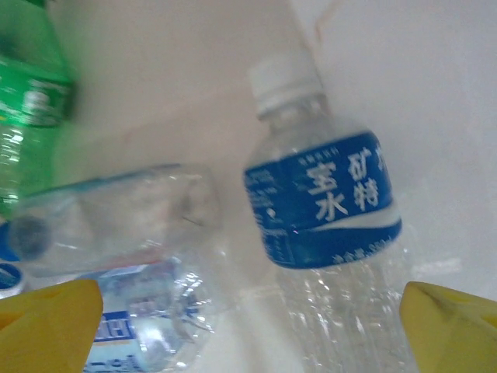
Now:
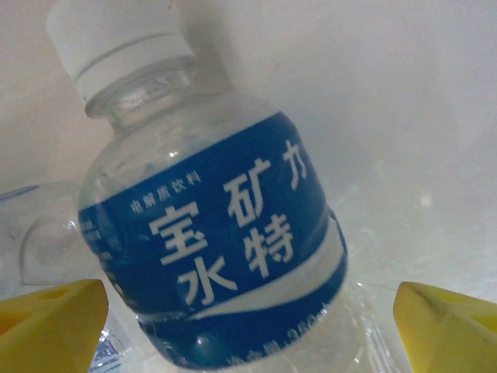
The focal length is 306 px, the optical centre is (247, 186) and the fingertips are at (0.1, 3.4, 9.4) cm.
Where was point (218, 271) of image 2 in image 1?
[339, 201]
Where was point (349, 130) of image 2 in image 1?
[405, 154]
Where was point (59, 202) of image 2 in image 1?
[198, 175]
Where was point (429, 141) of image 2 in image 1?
[459, 168]
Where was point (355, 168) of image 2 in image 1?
[406, 180]
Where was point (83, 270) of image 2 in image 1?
[209, 217]
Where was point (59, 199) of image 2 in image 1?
[196, 174]
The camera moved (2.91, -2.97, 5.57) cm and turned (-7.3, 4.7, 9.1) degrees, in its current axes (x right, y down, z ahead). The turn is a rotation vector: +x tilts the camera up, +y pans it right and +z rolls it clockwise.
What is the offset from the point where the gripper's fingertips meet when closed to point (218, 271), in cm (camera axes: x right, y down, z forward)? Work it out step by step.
Same point in image 1: (339, 201)
Lens distortion: small
With the camera's turn undone = (339, 201) rotated by (7.3, -4.7, -9.1) degrees = (311, 150)
Shift in y = 150 - 271 = -121 px
Pixels from centre = 150 - 186 = -36 px
Depth = (focal length * move down - pixels from centre * move ahead) / shift = (306 * (-2.97) - (-36) * 5.57) / (-121) = (-908.82 - (-200.52)) / (-121) = -708.3 / (-121) = 5.9 cm
Right of the camera = (x - centre x) * depth / focal length = (218 - 247) * 5.9 / 306 = -0.6 cm
Down from the camera = (y - centre y) * depth / focal length = (271 - 186) * 5.9 / 306 = 1.6 cm
Offset = (right, down, depth) - fingertips = (-0.6, 1.6, 5.9) - (0.1, 3.4, 9.4) = (-0.7, -1.8, -3.5) cm
Is that point where the fingertips would close? no
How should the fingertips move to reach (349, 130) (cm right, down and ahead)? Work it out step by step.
Same point in image 1: (405, 154)
Lens distortion: small
With the camera's turn undone = (405, 154) rotated by (7.3, -4.7, -9.1) degrees = (368, 93)
Shift in y = 93 - 130 = -37 px
Pixels from centre = 93 - 186 = -93 px
Depth = (focal length * move down - pixels from centre * move ahead) / shift = (306 * (-2.97) - (-93) * 5.57) / (-37) = (-908.82 - (-518.01)) / (-37) = -390.81 / (-37) = 10.6 cm
Right of the camera = (x - centre x) * depth / focal length = (349 - 247) * 10.6 / 306 = 3.5 cm
Down from the camera = (y - centre y) * depth / focal length = (130 - 186) * 10.6 / 306 = -1.9 cm
Offset = (right, down, depth) - fingertips = (3.5, -1.9, 10.6) - (0.1, 3.4, 9.4) = (3.4, -5.3, 1.2) cm
Is that point where the fingertips would close? no
